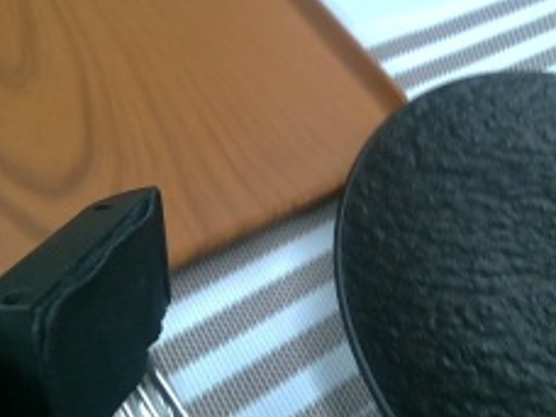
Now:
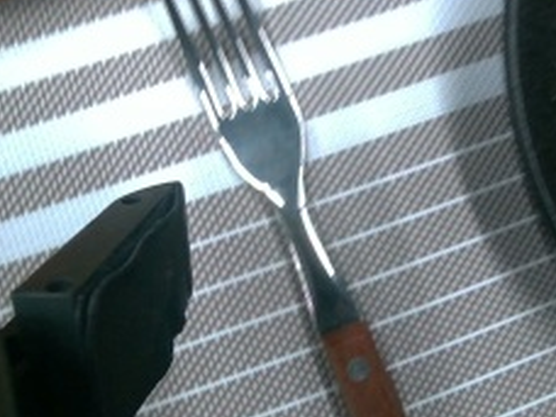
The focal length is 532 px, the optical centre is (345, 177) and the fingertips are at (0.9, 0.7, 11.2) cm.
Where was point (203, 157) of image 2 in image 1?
out of view
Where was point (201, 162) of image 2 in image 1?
out of view
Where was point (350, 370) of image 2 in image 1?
out of view
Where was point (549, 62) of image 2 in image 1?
[384, 332]
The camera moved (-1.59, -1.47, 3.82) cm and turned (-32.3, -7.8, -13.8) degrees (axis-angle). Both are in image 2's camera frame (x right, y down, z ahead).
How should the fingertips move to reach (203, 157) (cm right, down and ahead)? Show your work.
Same point in image 1: out of view, so can't triangulate
Depth by eye ~ 14.8 cm
Right of the camera = (x - centre x) * depth / focal length = (203 - 345) * 14.8 / 532 = -4.0 cm
Down from the camera = (y - centre y) * depth / focal length = (157 - 177) * 14.8 / 532 = -0.6 cm
From the fingertips = (right, down, depth) - fingertips = (-4.0, -0.6, 14.8) - (0.9, 0.7, 11.2) = (-4.9, -1.3, 3.6) cm
Between the fingers? no
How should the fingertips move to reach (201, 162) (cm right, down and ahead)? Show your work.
Same point in image 1: out of view, so can't triangulate
Depth by eye ~ 14.8 cm
Right of the camera = (x - centre x) * depth / focal length = (201 - 345) * 14.8 / 532 = -4.0 cm
Down from the camera = (y - centre y) * depth / focal length = (162 - 177) * 14.8 / 532 = -0.4 cm
From the fingertips = (right, down, depth) - fingertips = (-4.0, -0.4, 14.8) - (0.9, 0.7, 11.2) = (-4.9, -1.1, 3.6) cm
Between the fingers? no
